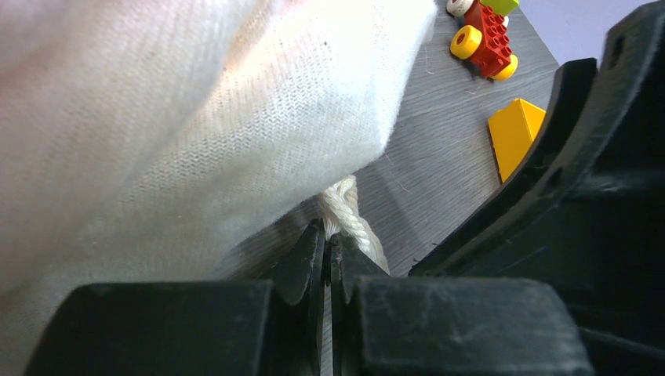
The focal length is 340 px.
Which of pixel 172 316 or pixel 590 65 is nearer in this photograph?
pixel 172 316

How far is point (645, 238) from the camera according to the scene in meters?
0.08

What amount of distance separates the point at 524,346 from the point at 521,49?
1.554 ft

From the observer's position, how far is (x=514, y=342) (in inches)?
1.20

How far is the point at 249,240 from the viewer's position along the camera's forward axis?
15.3cm

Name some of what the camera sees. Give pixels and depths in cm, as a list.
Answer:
- yellow wedge [513,134]: 26.8 cm
- white ruffle [195,117]: 6.3 cm

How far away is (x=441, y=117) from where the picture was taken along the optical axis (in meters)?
0.27

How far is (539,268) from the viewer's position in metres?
0.10

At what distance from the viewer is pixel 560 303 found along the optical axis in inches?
1.32

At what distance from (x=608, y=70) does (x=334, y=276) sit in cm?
8.4

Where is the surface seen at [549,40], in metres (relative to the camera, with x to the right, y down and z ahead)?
(0.305, -0.211, 0.470)

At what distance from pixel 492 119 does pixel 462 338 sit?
0.977ft

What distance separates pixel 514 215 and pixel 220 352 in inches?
3.61

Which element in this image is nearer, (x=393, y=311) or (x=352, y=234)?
(x=393, y=311)

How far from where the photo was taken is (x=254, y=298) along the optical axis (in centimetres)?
3.4

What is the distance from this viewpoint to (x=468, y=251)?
0.10 meters

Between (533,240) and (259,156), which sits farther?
(533,240)

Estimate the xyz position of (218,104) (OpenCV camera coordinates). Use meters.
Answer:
(-0.021, -0.016, 0.062)
